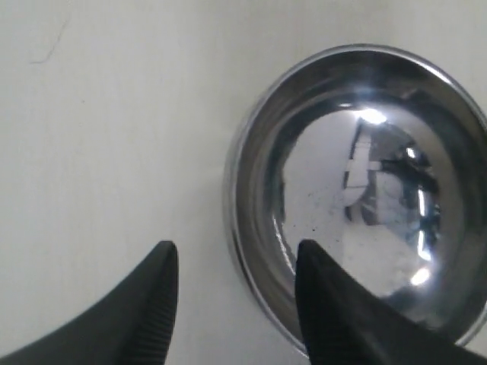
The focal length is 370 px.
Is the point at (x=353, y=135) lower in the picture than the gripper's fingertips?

No.

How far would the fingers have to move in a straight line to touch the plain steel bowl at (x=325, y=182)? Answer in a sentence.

Distance from the claw tips to the plain steel bowl at (x=325, y=182) is estimated at 110mm.

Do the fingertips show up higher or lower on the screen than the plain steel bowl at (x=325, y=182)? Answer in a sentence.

In the photo, the fingertips appear lower than the plain steel bowl at (x=325, y=182).

